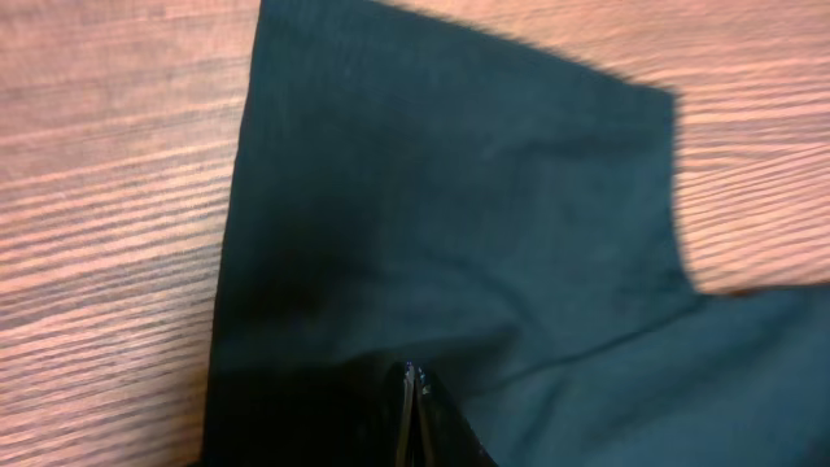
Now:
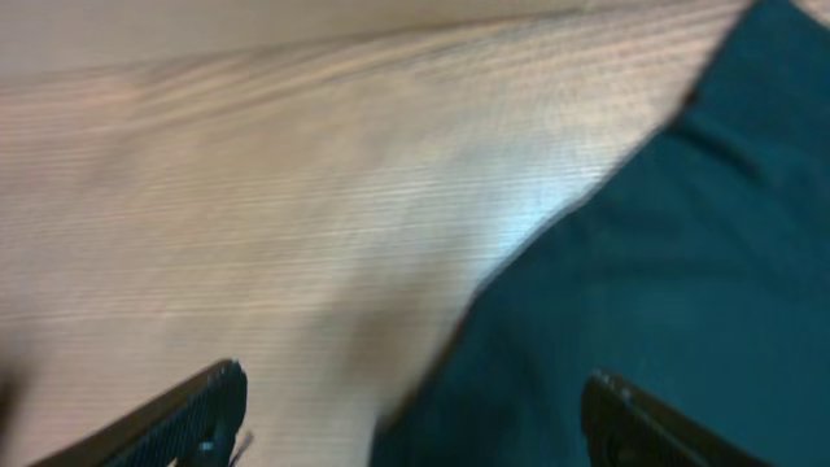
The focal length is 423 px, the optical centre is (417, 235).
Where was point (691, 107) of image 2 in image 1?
out of view
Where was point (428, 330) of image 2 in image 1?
out of view
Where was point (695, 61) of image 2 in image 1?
out of view
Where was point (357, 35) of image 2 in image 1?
out of view
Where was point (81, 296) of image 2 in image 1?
out of view
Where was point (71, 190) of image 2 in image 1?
out of view
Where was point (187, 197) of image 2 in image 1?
out of view
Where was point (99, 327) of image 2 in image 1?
out of view
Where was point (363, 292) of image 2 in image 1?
out of view
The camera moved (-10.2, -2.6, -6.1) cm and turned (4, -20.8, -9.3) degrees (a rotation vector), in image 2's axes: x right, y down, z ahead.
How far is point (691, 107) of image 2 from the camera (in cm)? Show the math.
Same point in image 1: out of view, so can't triangulate
Estimated depth ~ 22.2 cm
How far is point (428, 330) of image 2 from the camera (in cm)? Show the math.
Same point in image 1: out of view, so can't triangulate
Estimated depth ~ 22.6 cm
